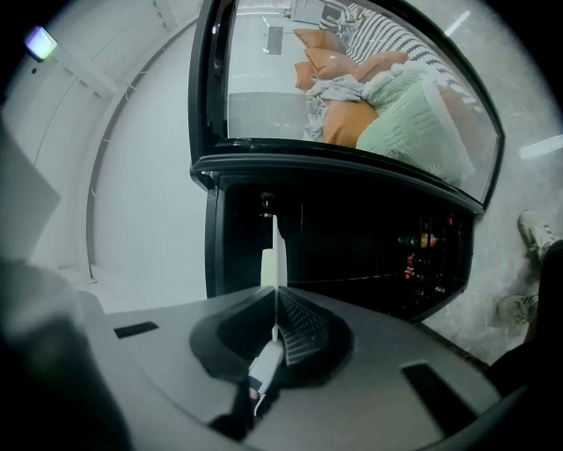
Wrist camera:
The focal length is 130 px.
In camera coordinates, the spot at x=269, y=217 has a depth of 0.27 metres.
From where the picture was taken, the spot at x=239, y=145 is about 0.15 metres away.
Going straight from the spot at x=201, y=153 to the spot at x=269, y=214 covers 0.17 metres.
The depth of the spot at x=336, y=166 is 0.16 metres.
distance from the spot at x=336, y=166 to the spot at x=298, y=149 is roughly 0.06 metres
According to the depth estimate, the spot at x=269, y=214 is 0.27 metres from the camera.
